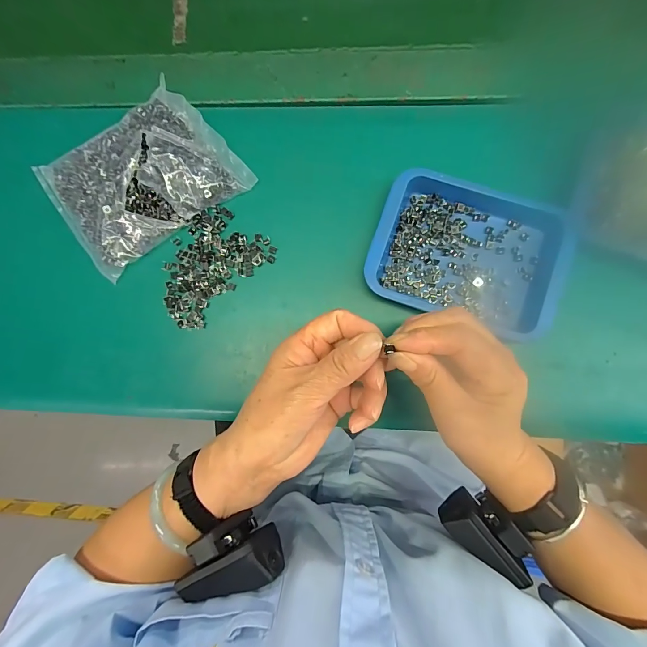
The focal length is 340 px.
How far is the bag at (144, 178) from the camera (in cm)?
31.6
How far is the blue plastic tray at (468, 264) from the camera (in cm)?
30.0
